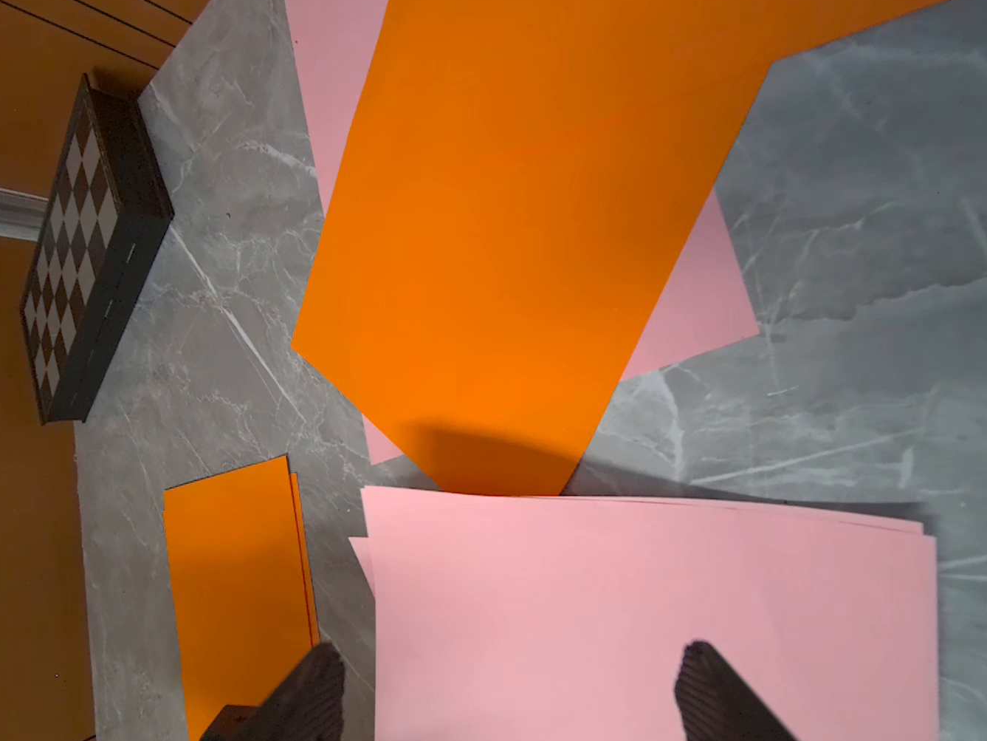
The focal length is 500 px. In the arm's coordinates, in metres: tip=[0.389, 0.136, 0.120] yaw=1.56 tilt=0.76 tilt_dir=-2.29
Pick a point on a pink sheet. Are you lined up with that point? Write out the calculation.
Pink sheet: pixel (544, 604)
Spot straight below the gripper: (687, 534)
Error right in the image ~ -0.062 m
Error up in the image ~ -0.039 m
Image right, in the arm's axes = (cos(yaw), sin(yaw)) = (cos(1.56), sin(1.56)) = (0.011, 1.000)
Image up, in the arm's axes = (-sin(yaw), cos(yaw)) = (-1.000, 0.011)
Move = error right * image right + error up * image up = -0.062 * (0.011, 1.000) + (-0.039) * (-1.000, 0.011) = (0.038, -0.062) m
Target = tip + move = (0.389, 0.136) + (0.038, -0.062) = (0.427, 0.074) m
Distance to move = sqrt(0.038**2 + (-0.062)**2) = 0.073 m
Lined up (within 0.02 m)? 0.073 >= 0.02, so no
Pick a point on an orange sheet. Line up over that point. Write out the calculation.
Orange sheet: pixel (563, 84)
Spot straight below the gripper: (687, 534)
Error right in the image ~ -0.053 m
Error up in the image ~ 0.171 m
Image right, in the arm's axes = (cos(yaw), sin(yaw)) = (cos(1.56), sin(1.56)) = (0.011, 1.000)
Image up, in the arm's axes = (-sin(yaw), cos(yaw)) = (-1.000, 0.011)
Move = error right * image right + error up * image up = -0.053 * (0.011, 1.000) + 0.171 * (-1.000, 0.011) = (-0.172, -0.051) m
Target = tip + move = (0.389, 0.136) + (-0.172, -0.051) = (0.217, 0.085) m
Distance to move = sqrt((-0.172)**2 + (-0.051)**2) = 0.179 m
Lined up to begin with (within 0.02 m)? 0.179 >= 0.02, so no
